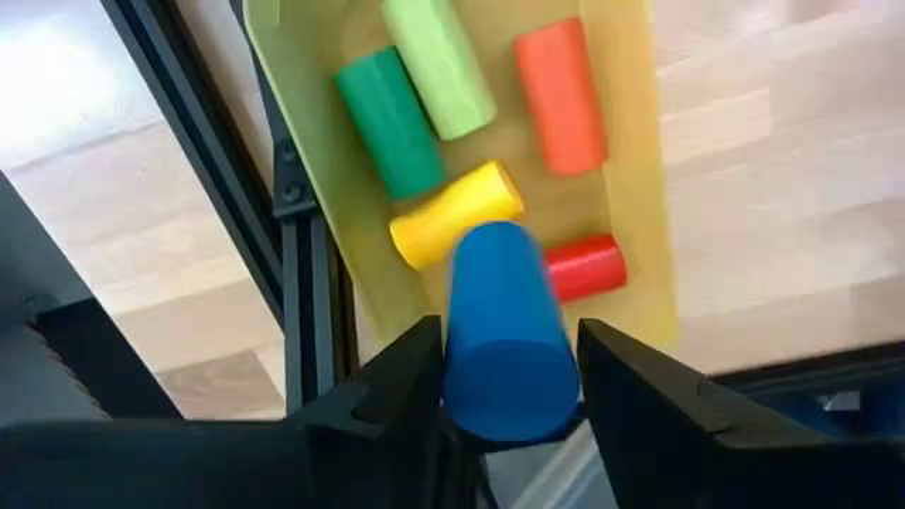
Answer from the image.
1. Which direction, right or left, would a camera pan that heads away from the yellow tray near (x=313, y=34)?
right
2. Which is nearer to bumping into the top border of the picture: the red cylinder near (x=586, y=262) or the blue cylinder near (x=511, y=381)?
the red cylinder
3. Which way should the yellow tray near (x=313, y=34) be pushed to move it toward the middle of the photo, left or right?
right
